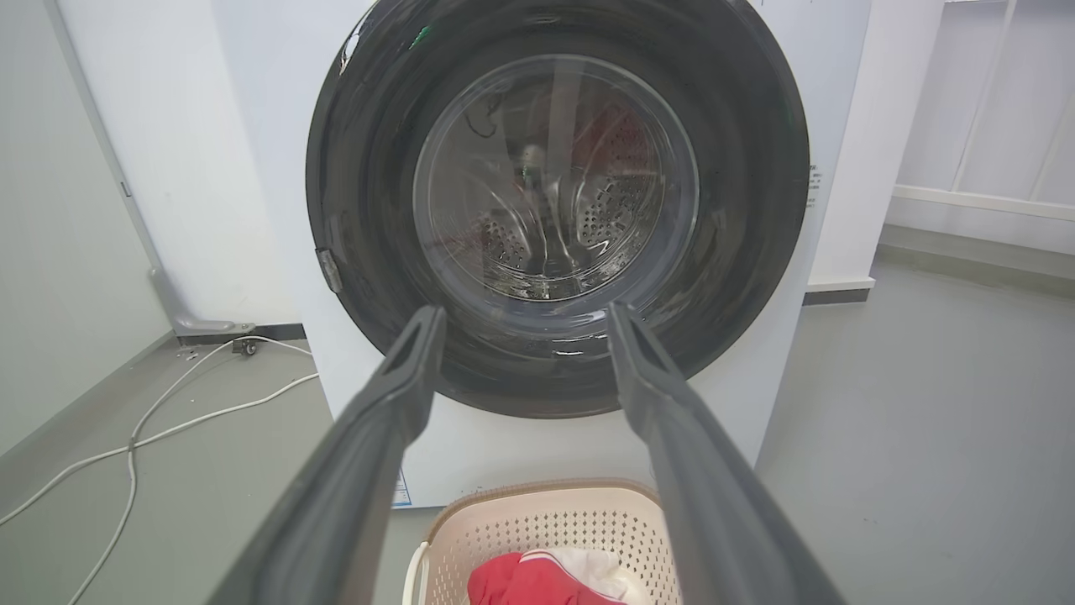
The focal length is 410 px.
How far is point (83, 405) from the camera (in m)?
0.913
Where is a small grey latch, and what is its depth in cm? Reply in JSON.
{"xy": [330, 270], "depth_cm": 41.4}
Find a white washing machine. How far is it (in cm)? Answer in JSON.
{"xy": [542, 160], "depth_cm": 44.6}
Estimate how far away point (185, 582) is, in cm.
56.4
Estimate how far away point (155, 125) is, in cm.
90.1
